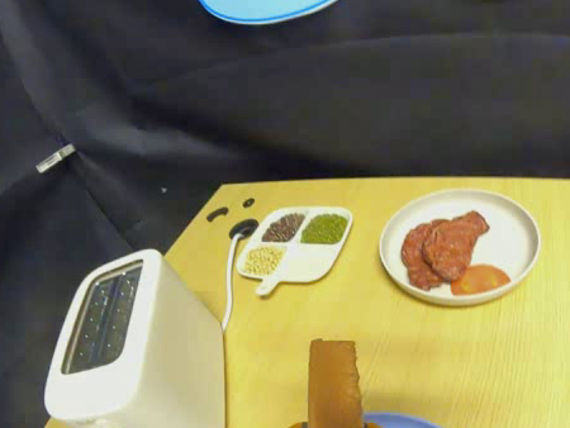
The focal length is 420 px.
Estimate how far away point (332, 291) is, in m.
0.532
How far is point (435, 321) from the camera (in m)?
0.456
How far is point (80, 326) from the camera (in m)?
0.369
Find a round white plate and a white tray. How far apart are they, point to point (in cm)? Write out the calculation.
Round white plate: at (507, 248), depth ≈ 49.5 cm
White tray: at (309, 258), depth ≈ 57.2 cm
Offset across the image ≈ 25.3 cm
Depth offset = 57.2 − 49.5 = 7.7 cm
Total distance = √(offset across the image² + depth offset²) = √(25.3² + 7.7²) = 26.4 cm
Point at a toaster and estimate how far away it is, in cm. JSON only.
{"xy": [134, 391], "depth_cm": 29.2}
